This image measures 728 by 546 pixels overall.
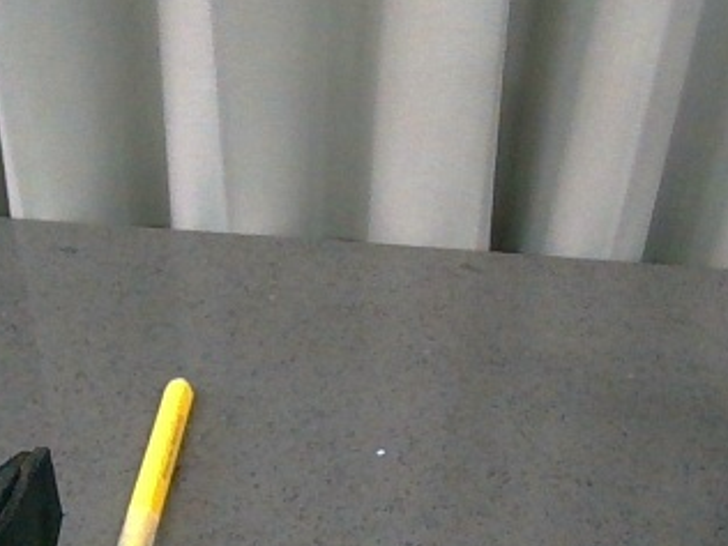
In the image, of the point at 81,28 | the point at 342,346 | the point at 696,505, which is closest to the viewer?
the point at 696,505

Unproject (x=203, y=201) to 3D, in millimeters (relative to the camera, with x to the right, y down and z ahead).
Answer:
(-118, -52, 677)

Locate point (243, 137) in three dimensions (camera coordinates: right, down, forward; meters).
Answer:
(-0.084, -0.094, 0.640)

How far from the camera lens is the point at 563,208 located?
661 mm

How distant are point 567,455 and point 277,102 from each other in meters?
0.310

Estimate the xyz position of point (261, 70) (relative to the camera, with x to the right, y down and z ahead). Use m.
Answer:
(-0.069, -0.136, 0.618)

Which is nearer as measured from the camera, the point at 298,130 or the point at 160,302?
the point at 160,302

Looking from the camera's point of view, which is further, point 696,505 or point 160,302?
point 160,302

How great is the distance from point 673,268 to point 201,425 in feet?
1.226

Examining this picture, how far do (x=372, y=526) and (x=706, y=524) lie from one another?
0.164 m

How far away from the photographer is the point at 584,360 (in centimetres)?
56.7

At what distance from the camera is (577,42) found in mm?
611

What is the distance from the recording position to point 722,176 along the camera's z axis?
0.679m

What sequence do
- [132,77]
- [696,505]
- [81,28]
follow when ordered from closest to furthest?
1. [696,505]
2. [81,28]
3. [132,77]

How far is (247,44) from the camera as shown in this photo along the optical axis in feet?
1.986

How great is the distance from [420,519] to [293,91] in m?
0.323

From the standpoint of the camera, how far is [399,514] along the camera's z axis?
1.449 feet

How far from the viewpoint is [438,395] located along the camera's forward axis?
0.527 metres

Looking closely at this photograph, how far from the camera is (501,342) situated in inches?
22.81

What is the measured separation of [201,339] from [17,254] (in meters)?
0.172

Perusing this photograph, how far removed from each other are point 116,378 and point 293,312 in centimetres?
12.6

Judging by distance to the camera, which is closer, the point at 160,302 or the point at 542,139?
the point at 160,302

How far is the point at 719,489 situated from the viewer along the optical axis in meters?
0.473
